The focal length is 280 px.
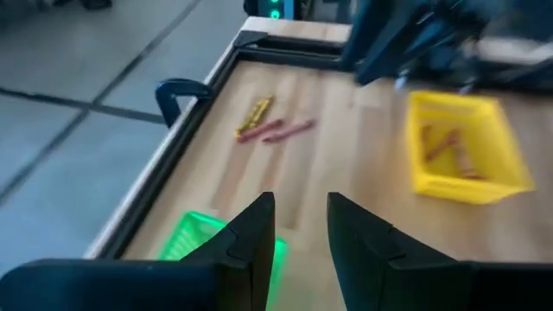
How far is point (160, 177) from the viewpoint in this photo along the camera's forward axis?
369 millimetres

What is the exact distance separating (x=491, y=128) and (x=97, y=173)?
166.7cm

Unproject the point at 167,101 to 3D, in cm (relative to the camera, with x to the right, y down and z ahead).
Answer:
(-18.7, -9.5, 46.9)

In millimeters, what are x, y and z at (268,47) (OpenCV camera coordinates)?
(-20, -228, 574)

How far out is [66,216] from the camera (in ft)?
4.30

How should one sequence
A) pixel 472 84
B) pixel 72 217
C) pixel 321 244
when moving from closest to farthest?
pixel 321 244, pixel 472 84, pixel 72 217

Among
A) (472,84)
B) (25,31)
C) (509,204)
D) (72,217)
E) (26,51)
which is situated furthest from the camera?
(25,31)

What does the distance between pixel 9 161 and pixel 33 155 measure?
0.374 feet

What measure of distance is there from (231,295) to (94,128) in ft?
6.57

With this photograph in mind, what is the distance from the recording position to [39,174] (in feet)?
4.84

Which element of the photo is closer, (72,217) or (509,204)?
(509,204)

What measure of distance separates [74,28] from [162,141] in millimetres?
1855

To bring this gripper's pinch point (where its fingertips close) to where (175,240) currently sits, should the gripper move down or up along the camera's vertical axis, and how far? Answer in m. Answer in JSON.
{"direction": "down", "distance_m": 0.061}

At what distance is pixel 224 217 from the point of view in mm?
344

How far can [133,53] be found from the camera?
2235 millimetres

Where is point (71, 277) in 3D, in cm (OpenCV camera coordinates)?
(-2.5, 1.4, 3.3)

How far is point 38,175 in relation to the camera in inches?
57.92

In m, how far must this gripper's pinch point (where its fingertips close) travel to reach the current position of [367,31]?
0.19

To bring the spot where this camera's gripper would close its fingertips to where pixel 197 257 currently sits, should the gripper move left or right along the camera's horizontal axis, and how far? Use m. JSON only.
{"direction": "left", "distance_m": 0.027}

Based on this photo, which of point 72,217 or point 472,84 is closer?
point 472,84

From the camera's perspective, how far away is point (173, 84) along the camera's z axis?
443 mm

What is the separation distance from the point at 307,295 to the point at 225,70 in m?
0.40

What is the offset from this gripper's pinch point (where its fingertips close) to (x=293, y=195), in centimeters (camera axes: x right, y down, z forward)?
(0.9, 3.0, 25.2)

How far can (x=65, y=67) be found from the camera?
212.9 centimetres

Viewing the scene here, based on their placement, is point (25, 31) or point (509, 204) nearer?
point (509, 204)

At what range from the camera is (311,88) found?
49.9 centimetres

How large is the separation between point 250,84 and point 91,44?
2.54 m
